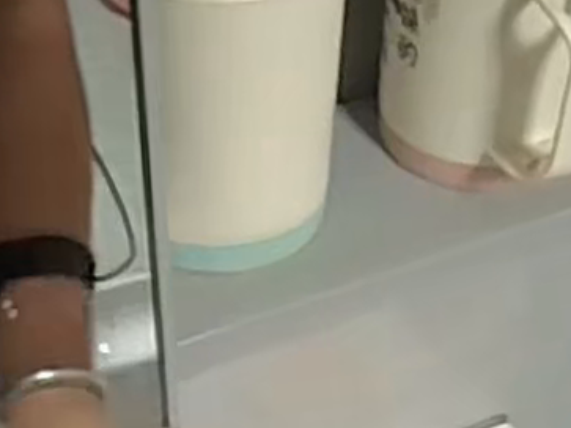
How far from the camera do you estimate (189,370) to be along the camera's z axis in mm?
654

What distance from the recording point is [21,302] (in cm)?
65.3

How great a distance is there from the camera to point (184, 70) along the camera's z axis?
37.3 centimetres

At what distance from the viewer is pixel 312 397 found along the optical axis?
2.249 feet

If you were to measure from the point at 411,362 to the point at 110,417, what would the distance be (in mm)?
181

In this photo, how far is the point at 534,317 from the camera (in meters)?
0.688

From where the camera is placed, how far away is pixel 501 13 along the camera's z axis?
1.288ft

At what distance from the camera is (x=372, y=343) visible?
0.694m

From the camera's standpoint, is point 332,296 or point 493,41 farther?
point 332,296

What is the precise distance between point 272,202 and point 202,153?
3.2 centimetres

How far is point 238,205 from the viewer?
0.396 metres

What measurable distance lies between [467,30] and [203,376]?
316 millimetres

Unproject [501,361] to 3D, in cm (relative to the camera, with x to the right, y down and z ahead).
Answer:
(13.1, 8.9, 70.3)

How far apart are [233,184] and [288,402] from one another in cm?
31.3

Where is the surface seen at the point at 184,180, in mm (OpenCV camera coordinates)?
(-32, -11, 386)

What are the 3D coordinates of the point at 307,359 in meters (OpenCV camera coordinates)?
(0.013, 0.085, 0.684)

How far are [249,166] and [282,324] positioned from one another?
297 mm

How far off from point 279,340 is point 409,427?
0.332 ft

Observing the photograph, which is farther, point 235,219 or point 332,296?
point 332,296

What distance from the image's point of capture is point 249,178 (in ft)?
1.291
